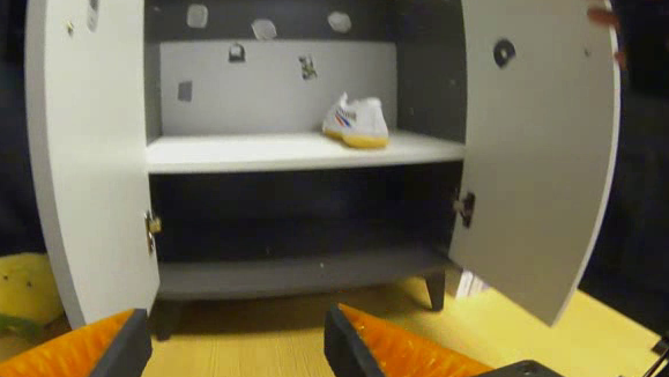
### Figure out whether the point at [298, 349] or the point at [228, 27] is nearer the camera. Reply in plain English.
The nearer to the camera, of the point at [228, 27] and the point at [298, 349], is the point at [298, 349].

### Which is closest to the camera between the point at [51, 57] and the point at [213, 302]? Reply in plain English.
Of the point at [51, 57] and the point at [213, 302], nearest the camera position is the point at [51, 57].

### If I drew a straight line from the point at [228, 27] to the point at [213, 302], how long would it be? Reply in plain English.
The vector from the point at [228, 27] to the point at [213, 302] has a length of 60.5 centimetres.

